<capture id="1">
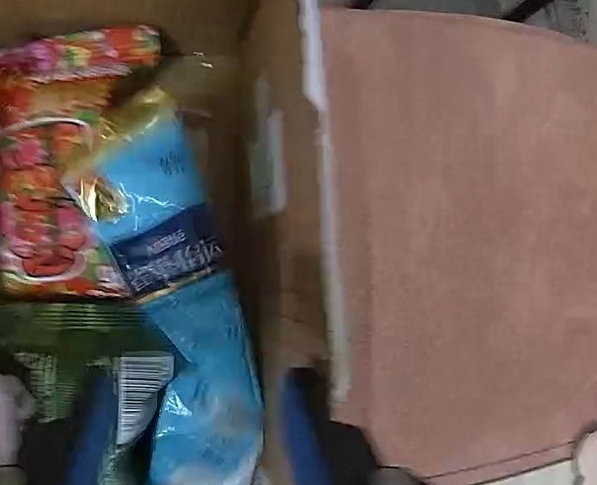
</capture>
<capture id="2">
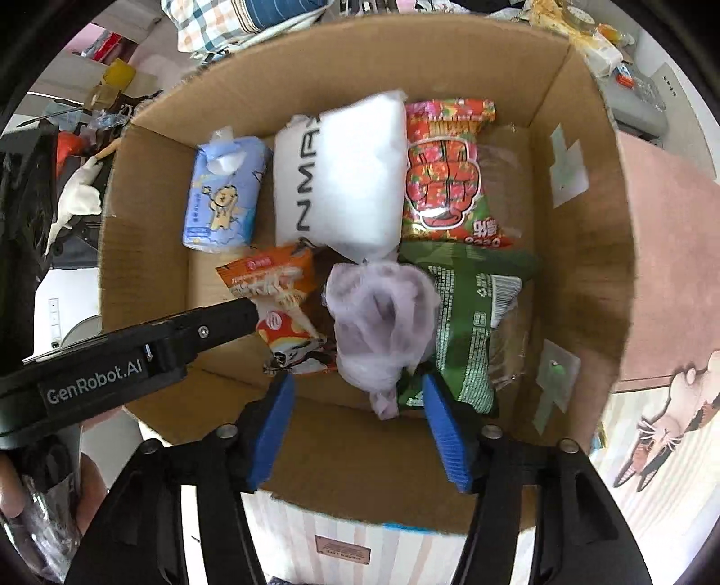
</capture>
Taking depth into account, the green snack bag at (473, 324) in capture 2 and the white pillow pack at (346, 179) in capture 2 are 10.0 cm apart.
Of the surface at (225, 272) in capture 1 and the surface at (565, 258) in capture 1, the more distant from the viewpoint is the surface at (565, 258) in capture 1.
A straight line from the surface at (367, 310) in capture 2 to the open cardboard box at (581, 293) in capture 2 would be 11.2 cm long.
